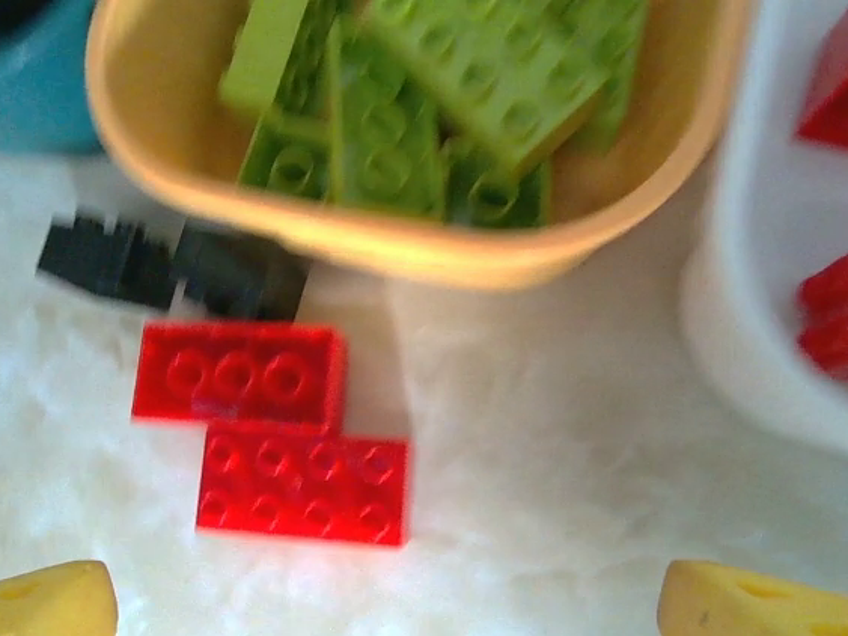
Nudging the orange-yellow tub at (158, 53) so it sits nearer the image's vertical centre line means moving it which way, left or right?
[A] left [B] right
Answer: B
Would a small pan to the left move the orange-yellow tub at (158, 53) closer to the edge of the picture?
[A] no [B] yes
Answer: A
